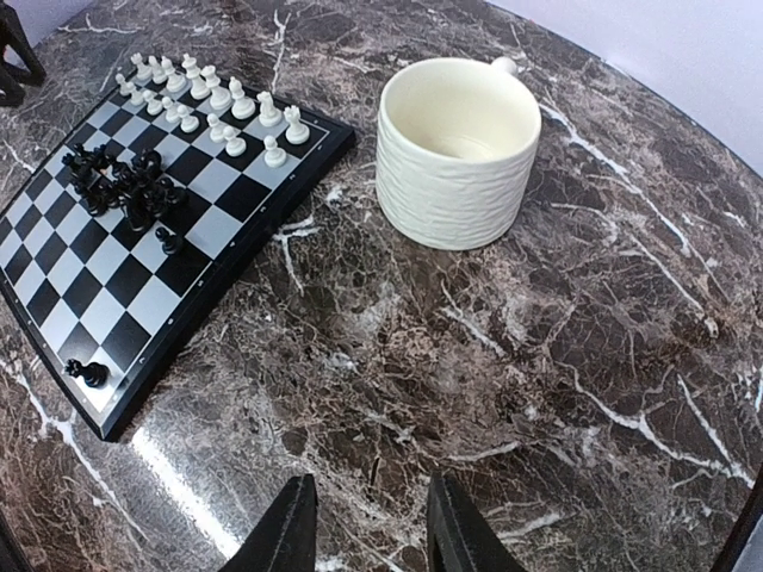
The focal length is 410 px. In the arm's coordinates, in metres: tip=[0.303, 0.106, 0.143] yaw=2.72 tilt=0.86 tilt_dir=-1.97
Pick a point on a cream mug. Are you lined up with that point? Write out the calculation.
Cream mug: at (459, 119)
Spot straight below the gripper: (379, 474)
Error right in the picture: about 0.057 m
Error up in the picture: about 0.214 m
Picture right, in the arm's axes = (cos(yaw), sin(yaw)) = (cos(2.72), sin(2.72)) = (-0.912, 0.409)
Picture up, in the arm's axes = (-sin(yaw), cos(yaw)) = (-0.409, -0.912)
Move = error right * picture right + error up * picture up = 0.057 * (-0.912, 0.409) + 0.214 * (-0.409, -0.912) = (-0.140, -0.172) m
Goal = tip + move = (0.303, 0.106) + (-0.140, -0.172) = (0.163, -0.066) m
Length of the move = sqrt((-0.140)^2 + (-0.172)^2) = 0.222 m
Lined up (within 0.02 m)? 0.222 >= 0.02, so no
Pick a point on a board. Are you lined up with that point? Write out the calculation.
Board: at (91, 286)
Spot straight below the gripper: (379, 474)
Error right in the picture: about -0.209 m
Error up in the picture: about 0.114 m
Picture right, in the arm's axes = (cos(yaw), sin(yaw)) = (cos(2.72), sin(2.72)) = (-0.912, 0.409)
Picture up, in the arm's axes = (-sin(yaw), cos(yaw)) = (-0.409, -0.912)
Move = error right * picture right + error up * picture up = -0.209 * (-0.912, 0.409) + 0.114 * (-0.409, -0.912) = (0.144, -0.189) m
Goal = tip + move = (0.303, 0.106) + (0.144, -0.189) = (0.447, -0.083) m
Length of the move = sqrt(0.144^2 + (-0.189)^2) = 0.238 m
Lined up (within 0.02 m)? 0.238 >= 0.02, so no
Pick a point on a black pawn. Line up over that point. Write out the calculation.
Black pawn: at (93, 372)
Spot straight below the gripper: (379, 474)
Error right in the picture: about -0.183 m
Error up in the picture: about 0.048 m
Picture right, in the arm's axes = (cos(yaw), sin(yaw)) = (cos(2.72), sin(2.72)) = (-0.912, 0.409)
Picture up, in the arm's axes = (-sin(yaw), cos(yaw)) = (-0.409, -0.912)
Move = error right * picture right + error up * picture up = -0.183 * (-0.912, 0.409) + 0.048 * (-0.409, -0.912) = (0.147, -0.119) m
Goal = tip + move = (0.303, 0.106) + (0.147, -0.119) = (0.450, -0.013) m
Length of the move = sqrt(0.147^2 + (-0.119)^2) = 0.189 m
Lined up before the move (within 0.02 m)? 0.189 >= 0.02, so no
